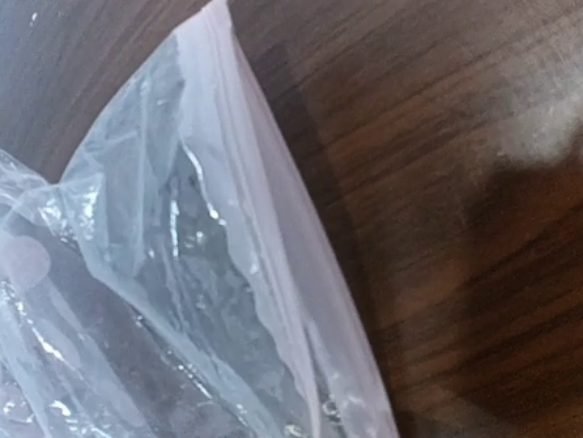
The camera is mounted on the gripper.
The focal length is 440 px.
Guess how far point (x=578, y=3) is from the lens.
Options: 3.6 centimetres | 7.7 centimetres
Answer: 7.7 centimetres
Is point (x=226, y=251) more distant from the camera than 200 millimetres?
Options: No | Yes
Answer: No
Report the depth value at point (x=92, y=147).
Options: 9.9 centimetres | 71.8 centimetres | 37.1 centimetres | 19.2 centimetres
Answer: 19.2 centimetres
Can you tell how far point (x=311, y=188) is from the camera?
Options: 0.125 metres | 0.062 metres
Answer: 0.125 metres
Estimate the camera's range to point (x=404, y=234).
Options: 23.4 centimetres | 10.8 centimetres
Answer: 10.8 centimetres
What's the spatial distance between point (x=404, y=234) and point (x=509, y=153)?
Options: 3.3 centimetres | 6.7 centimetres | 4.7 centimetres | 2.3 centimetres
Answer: 3.3 centimetres
